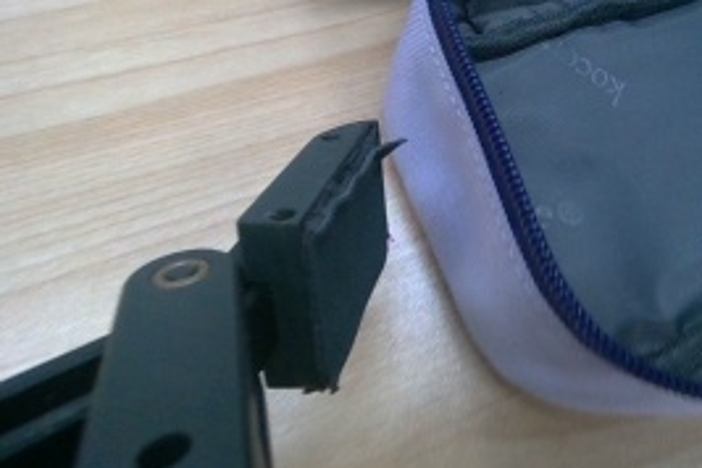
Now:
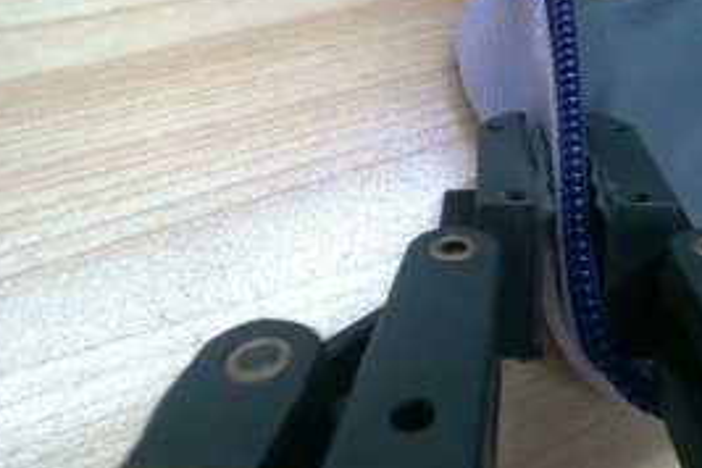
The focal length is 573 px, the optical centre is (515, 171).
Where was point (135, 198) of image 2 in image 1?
[147, 217]
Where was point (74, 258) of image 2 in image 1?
[100, 265]
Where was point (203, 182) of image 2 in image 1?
[201, 204]
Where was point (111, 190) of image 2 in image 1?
[128, 212]
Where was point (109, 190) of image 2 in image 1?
[126, 212]
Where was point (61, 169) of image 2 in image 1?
[89, 196]
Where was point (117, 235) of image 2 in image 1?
[133, 246]
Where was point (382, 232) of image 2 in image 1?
hidden
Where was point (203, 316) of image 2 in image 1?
hidden
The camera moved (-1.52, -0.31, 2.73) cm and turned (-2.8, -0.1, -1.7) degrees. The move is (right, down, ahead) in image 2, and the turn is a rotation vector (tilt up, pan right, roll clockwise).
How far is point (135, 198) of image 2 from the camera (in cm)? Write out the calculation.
In image 1: (147, 217)
Lens distortion: small
Without the rotation = (147, 217) rotated by (2.8, 0.1, 1.7) degrees = (148, 178)
Shift in y = 178 - 198 = -20 px
Pixels from centre = 178 - 171 = 7 px
Depth = (focal length * move down - pixels from centre * move ahead) / shift = (573 * (-0.31) - 7 * 2.73) / (-20) = (-177.63 - 19.11) / (-20) = -196.74 / (-20) = 9.8 cm
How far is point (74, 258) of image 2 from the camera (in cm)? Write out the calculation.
In image 1: (100, 265)
Lens distortion: small
Without the rotation = (100, 265) rotated by (2.8, 0.1, 1.7) degrees = (102, 224)
Shift in y = 224 - 258 = -34 px
Pixels from centre = 224 - 171 = 53 px
Depth = (focal length * move down - pixels from centre * move ahead) / shift = (573 * (-0.31) - 53 * 2.73) / (-34) = (-177.63 - 144.69) / (-34) = -322.32 / (-34) = 9.5 cm
